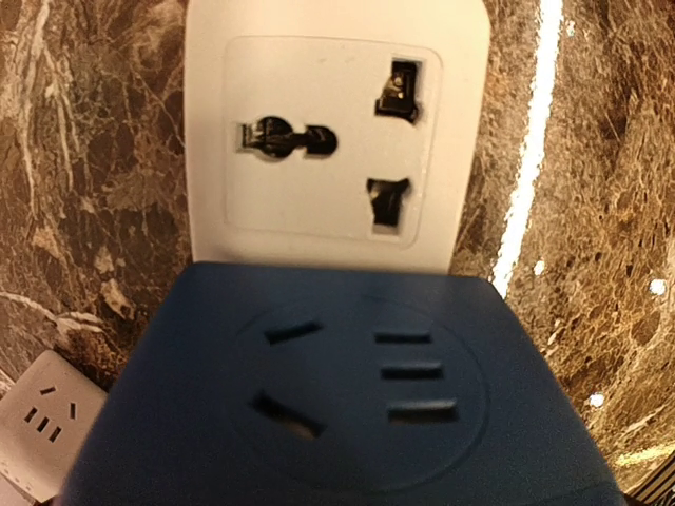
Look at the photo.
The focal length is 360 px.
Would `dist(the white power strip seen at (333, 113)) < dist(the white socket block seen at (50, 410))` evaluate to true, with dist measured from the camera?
yes
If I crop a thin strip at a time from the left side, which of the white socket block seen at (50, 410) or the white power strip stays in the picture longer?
the white power strip
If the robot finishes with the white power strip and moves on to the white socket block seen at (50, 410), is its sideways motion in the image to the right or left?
left
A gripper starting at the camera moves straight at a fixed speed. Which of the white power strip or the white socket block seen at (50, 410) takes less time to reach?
the white power strip
